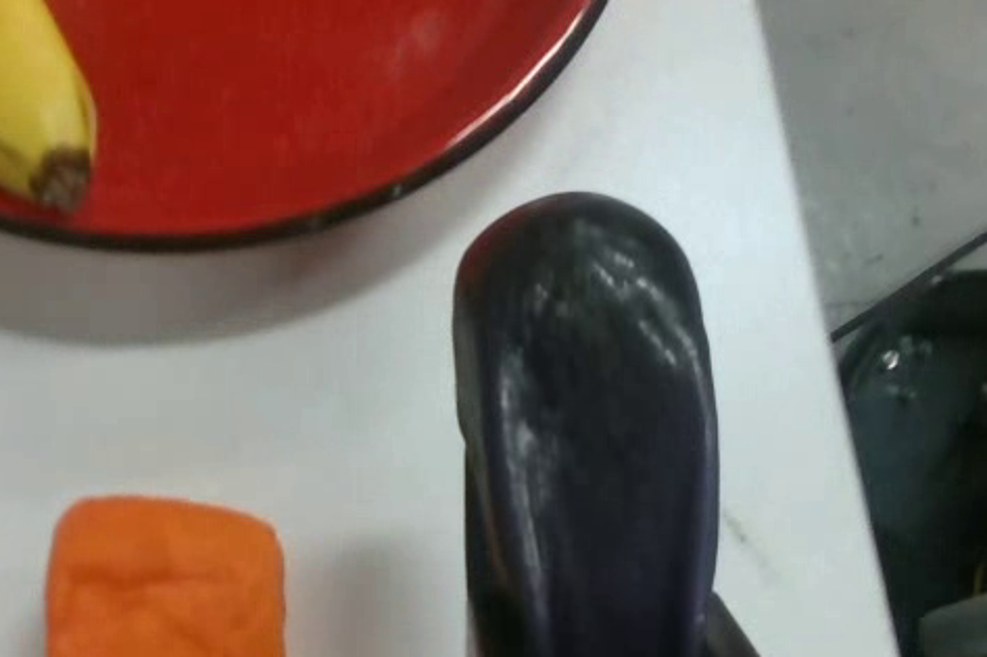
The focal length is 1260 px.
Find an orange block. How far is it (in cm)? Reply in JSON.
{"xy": [165, 589], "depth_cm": 25.3}
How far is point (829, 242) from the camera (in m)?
0.95
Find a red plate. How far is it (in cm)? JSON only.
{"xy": [286, 80], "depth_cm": 32.9}
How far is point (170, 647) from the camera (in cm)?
24.9
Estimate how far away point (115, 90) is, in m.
0.33
